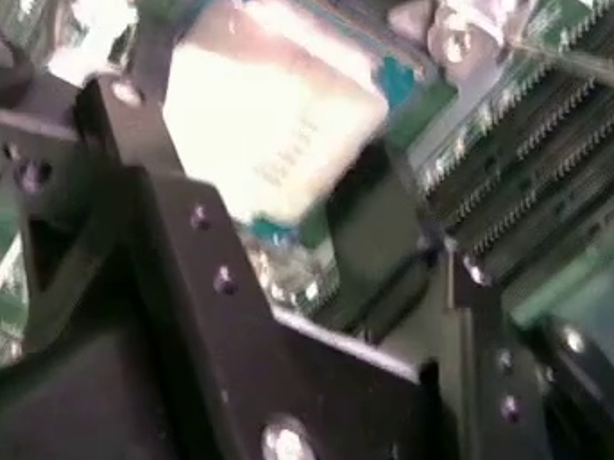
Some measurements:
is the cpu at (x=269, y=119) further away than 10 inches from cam nope
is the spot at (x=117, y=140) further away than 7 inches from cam nope
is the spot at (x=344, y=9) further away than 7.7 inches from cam nope
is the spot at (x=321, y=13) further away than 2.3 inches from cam yep
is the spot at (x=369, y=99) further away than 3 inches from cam yep
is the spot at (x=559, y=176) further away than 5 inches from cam yep
